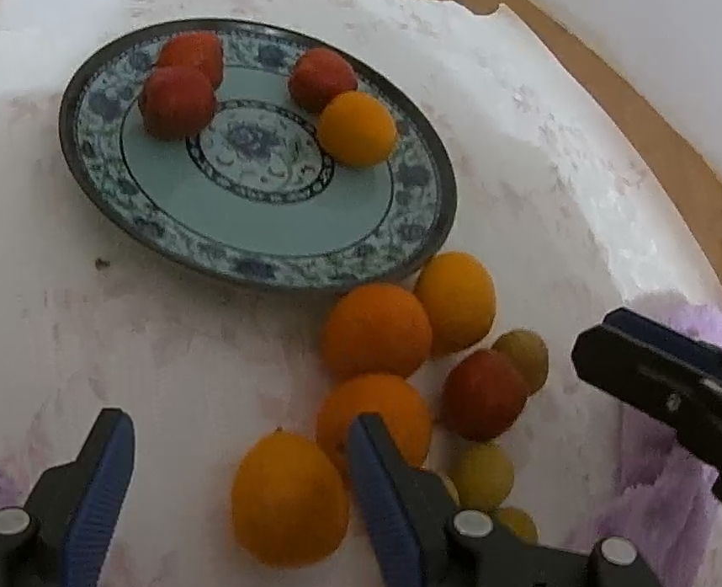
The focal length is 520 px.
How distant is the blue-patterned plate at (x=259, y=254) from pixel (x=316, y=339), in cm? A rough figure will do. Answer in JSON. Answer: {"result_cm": 4}
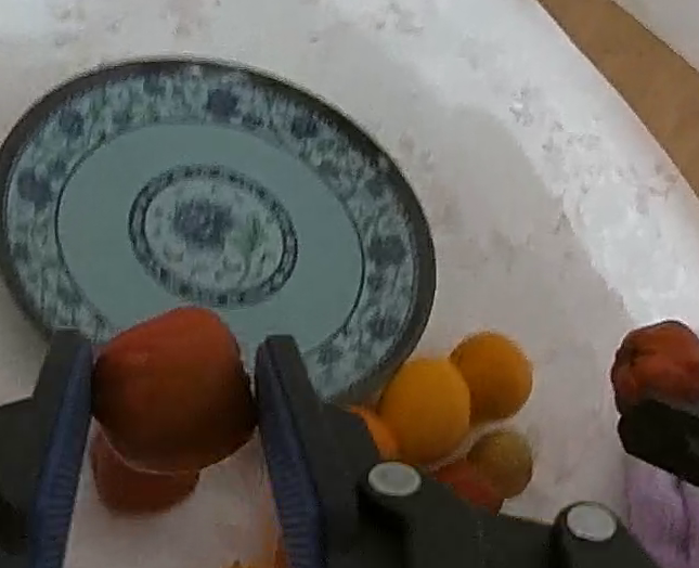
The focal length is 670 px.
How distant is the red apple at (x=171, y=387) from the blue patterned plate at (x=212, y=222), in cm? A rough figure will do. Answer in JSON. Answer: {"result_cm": 16}
